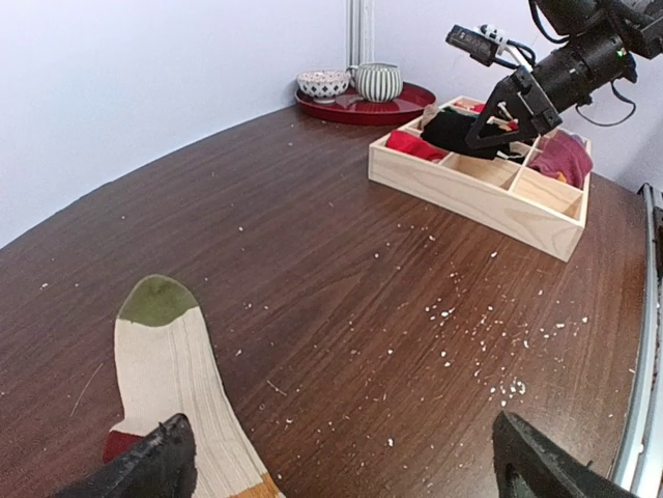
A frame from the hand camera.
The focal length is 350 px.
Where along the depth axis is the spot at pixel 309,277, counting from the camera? 31.7cm
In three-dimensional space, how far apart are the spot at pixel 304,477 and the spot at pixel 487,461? 12.0cm
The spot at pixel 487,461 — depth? 19.0cm
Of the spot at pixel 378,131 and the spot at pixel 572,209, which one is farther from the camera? The spot at pixel 378,131
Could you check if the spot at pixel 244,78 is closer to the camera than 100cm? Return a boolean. True
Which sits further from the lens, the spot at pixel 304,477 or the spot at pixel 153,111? The spot at pixel 153,111
